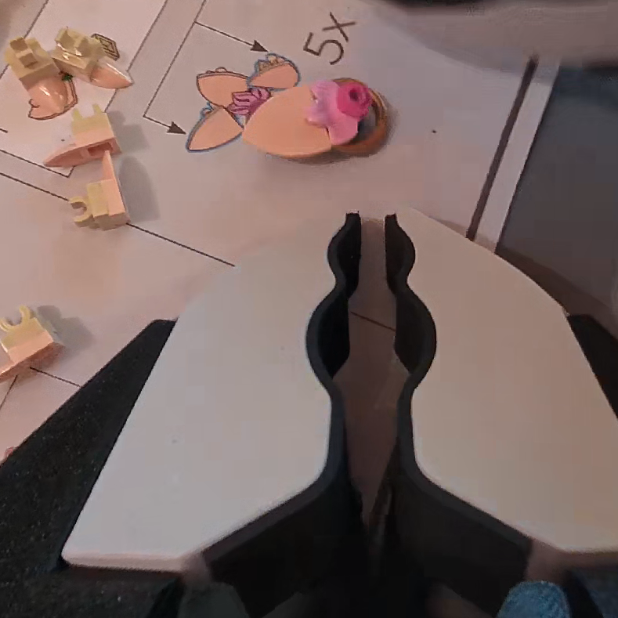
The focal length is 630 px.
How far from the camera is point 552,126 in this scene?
0.505 feet

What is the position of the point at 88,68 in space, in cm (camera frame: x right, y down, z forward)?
(-4.8, -5.5, 14.4)

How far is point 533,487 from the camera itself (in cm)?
7.0

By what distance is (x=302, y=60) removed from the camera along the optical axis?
153 millimetres

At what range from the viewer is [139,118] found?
0.488 feet

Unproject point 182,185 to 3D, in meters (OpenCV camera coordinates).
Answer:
(-0.028, -0.030, 0.147)

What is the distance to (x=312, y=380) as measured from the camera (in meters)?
0.086

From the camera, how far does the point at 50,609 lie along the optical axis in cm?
6.5

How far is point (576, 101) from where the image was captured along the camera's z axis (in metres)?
0.155

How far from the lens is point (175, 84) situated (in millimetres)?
151
